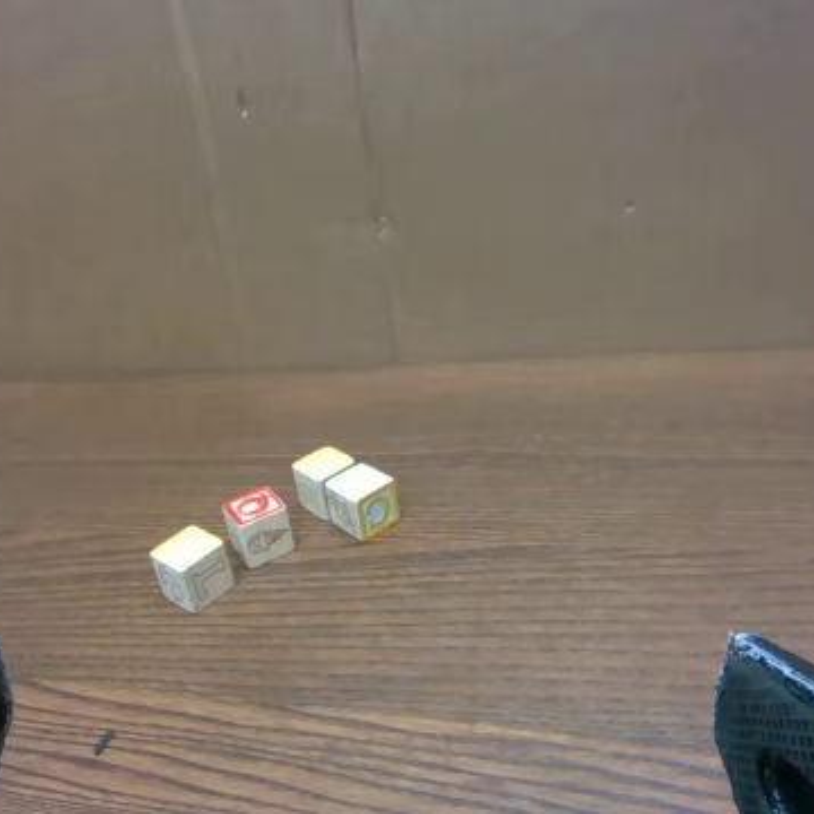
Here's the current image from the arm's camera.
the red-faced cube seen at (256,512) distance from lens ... 41.8 cm
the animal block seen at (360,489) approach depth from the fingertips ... 29.4 cm
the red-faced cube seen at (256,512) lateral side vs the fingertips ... Left
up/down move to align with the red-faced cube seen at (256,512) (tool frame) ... Down 15.9 cm
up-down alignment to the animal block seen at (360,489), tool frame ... Down 15.0 cm
